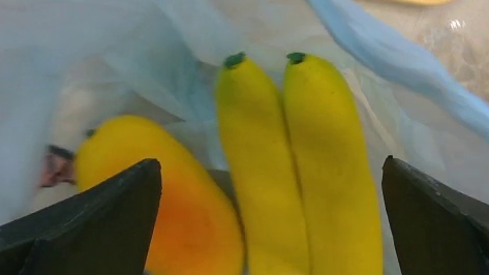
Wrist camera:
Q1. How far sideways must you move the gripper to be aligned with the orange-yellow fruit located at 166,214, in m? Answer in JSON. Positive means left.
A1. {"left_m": 0.050}

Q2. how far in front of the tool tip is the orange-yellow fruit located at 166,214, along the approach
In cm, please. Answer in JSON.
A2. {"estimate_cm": 0.8}

